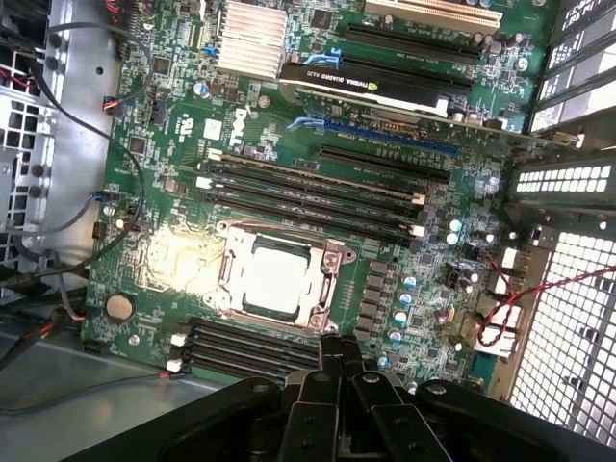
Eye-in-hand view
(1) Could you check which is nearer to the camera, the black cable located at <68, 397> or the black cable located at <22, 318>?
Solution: the black cable located at <68, 397>
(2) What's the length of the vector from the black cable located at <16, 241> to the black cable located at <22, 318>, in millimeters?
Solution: 67 millimeters
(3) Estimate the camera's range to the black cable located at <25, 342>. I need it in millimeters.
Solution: 242 millimeters
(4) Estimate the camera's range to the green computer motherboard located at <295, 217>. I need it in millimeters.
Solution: 267 millimeters
